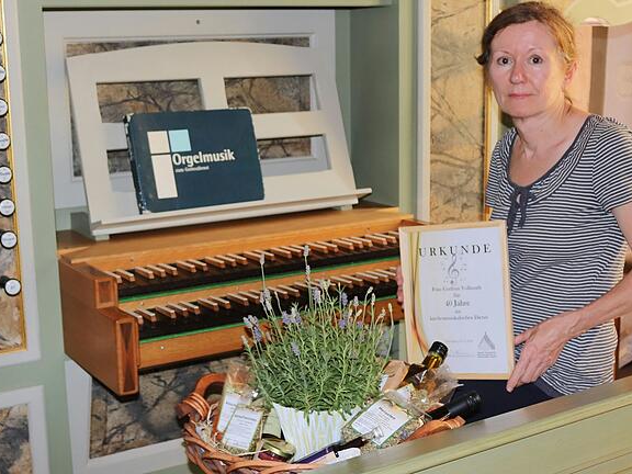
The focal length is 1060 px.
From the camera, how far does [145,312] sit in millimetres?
2720

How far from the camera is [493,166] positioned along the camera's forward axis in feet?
8.02

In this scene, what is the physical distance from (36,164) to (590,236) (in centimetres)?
146

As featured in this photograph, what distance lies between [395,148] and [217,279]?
898mm

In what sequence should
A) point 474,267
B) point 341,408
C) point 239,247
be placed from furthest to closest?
point 239,247, point 474,267, point 341,408

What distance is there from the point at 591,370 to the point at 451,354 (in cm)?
30

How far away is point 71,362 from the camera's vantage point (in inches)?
115

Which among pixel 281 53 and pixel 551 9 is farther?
pixel 281 53

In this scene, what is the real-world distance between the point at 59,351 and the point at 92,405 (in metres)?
0.32

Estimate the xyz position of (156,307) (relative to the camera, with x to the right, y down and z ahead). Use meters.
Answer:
(-0.42, 0.19, 2.76)

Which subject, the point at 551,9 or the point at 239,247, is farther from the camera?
the point at 239,247

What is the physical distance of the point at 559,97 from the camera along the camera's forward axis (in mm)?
2212

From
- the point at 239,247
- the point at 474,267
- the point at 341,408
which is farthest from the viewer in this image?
the point at 239,247

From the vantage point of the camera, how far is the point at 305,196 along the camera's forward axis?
11.0ft

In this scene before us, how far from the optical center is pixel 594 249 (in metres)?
2.16

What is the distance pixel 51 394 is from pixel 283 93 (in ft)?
4.12

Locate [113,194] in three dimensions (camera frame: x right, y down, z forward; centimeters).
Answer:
(-58, -12, 304)

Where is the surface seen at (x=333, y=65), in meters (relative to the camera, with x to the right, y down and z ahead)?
(0.06, -0.58, 3.58)

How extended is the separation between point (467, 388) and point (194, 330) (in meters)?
0.81

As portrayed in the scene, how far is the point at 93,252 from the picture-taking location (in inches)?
112

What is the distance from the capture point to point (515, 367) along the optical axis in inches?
84.7

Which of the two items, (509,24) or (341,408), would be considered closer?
(341,408)

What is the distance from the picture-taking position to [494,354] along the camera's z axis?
2155 millimetres
